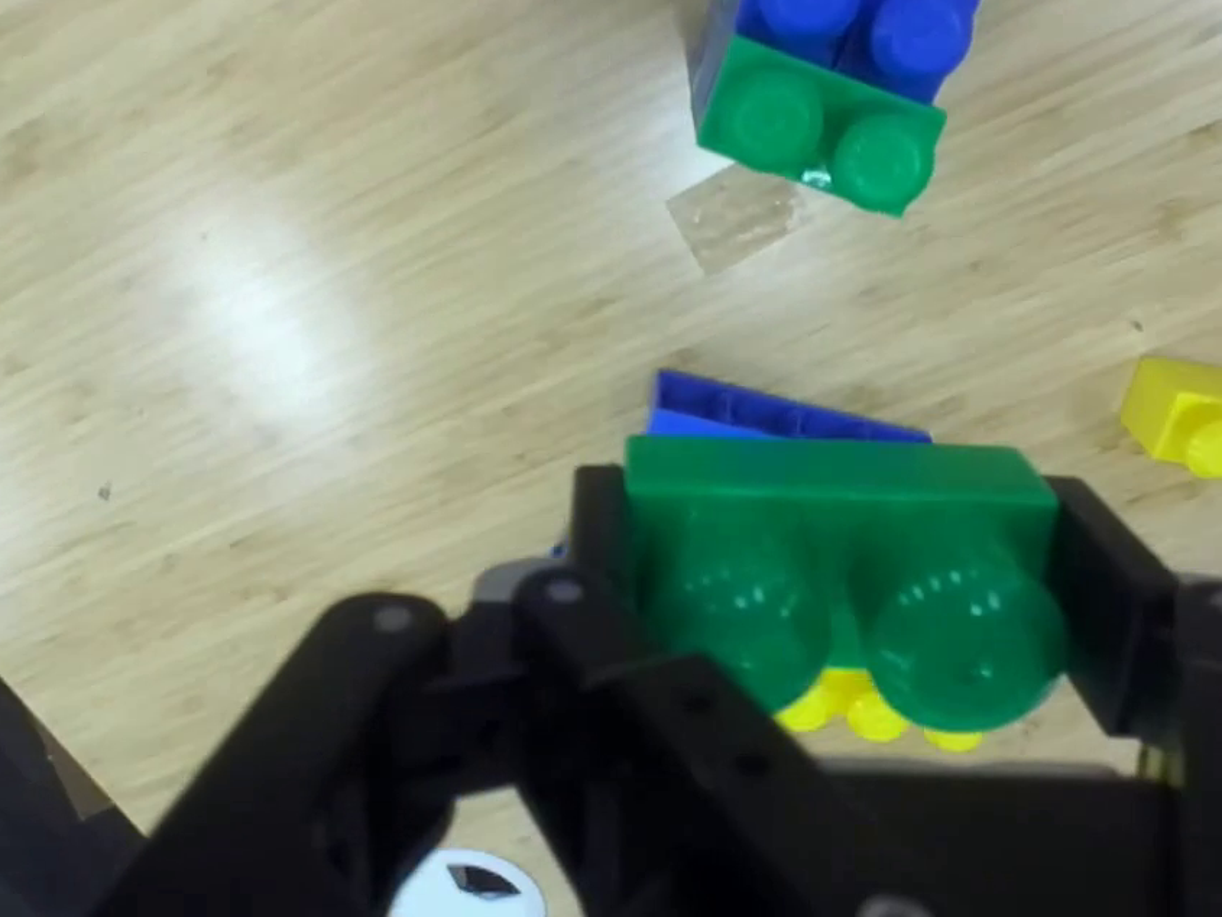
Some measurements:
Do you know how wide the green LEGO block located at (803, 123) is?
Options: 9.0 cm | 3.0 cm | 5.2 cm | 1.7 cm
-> 3.0 cm
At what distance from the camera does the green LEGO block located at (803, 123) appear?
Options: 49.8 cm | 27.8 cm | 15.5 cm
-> 27.8 cm
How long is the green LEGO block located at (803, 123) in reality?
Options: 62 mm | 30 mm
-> 62 mm
